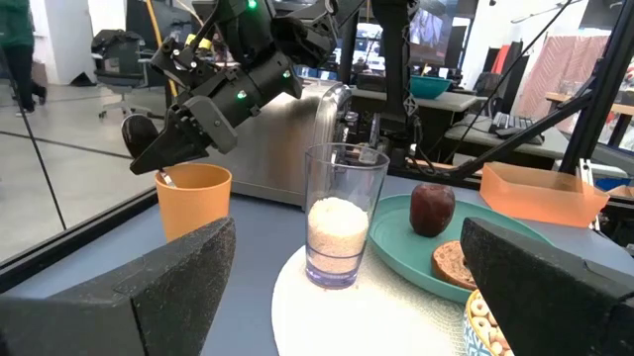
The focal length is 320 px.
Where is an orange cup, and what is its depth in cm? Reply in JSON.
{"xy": [192, 203], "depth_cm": 34.0}
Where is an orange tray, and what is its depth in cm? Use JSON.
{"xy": [527, 193], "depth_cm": 59.7}
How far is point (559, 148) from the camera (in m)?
0.916
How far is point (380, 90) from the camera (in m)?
1.112
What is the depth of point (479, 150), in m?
0.983
